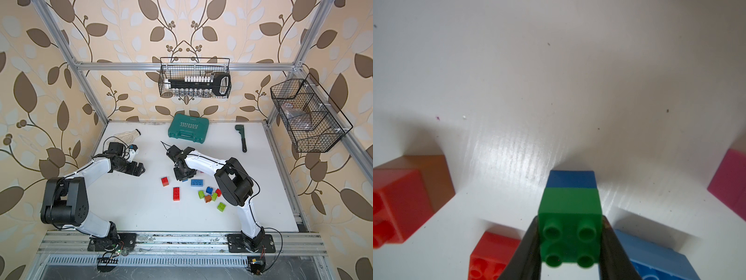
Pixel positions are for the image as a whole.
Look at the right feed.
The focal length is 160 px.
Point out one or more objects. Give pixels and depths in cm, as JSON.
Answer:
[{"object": "red-on-orange brick", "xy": [384, 205], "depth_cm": 8.5}, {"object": "long blue brick", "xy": [658, 256], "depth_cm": 10.7}, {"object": "green square brick", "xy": [570, 233], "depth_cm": 7.5}]

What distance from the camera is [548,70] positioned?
0.091m

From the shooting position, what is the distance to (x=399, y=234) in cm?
8.9

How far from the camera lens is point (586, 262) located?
7.9cm

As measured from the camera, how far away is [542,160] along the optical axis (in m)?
0.108

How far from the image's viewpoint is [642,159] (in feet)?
0.340

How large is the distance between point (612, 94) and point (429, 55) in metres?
0.106

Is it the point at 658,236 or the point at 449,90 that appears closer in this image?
the point at 449,90

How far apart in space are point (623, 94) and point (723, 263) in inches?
6.47

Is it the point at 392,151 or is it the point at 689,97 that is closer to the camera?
the point at 689,97

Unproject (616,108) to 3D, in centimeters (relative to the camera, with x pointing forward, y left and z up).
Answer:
(9.5, -3.6, 1.8)

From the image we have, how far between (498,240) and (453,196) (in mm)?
46

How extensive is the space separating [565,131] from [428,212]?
0.096 meters

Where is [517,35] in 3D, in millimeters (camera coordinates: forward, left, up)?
(86, 22, 53)

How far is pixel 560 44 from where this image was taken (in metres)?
0.086

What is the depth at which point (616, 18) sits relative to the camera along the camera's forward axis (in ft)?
0.268

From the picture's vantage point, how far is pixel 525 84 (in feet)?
0.307
